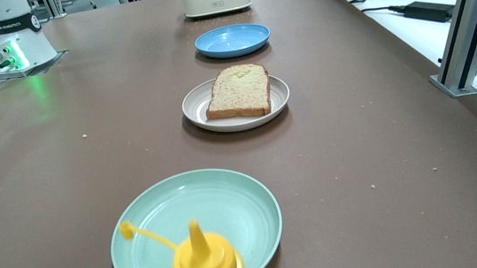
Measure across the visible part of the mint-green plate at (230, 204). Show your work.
Physical size ≈ 19.6 cm
Opposite edges: (112, 262), (278, 206)
Size in the image = sqrt((278 - 112)^2 + (262 - 206)^2) = 175 px
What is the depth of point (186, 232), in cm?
41.6
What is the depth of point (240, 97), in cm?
62.6
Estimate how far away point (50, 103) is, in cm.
80.7
